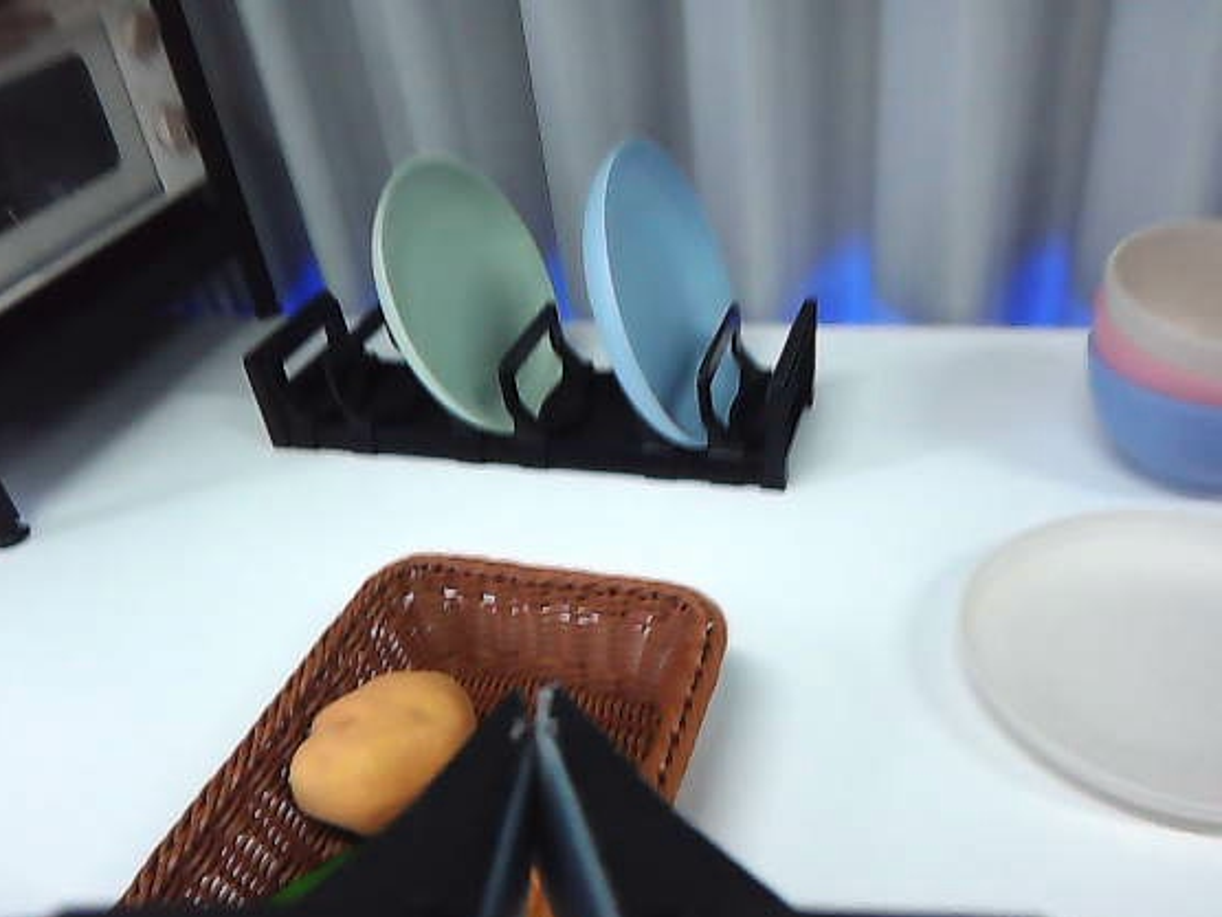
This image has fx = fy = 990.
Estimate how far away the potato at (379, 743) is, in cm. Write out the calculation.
Actual size ≈ 8.4 cm
Edge pixels: (308, 815), (448, 675)
Size in pixels = sqrt((448 - 308)^2 + (815 - 675)^2) = 198 px
Distance from the camera = focal length * actual size / size in pixels = 990 * 8.4 / 198 = 42.0 cm
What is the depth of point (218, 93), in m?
0.85
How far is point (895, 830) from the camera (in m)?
0.43
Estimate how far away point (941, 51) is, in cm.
65.3
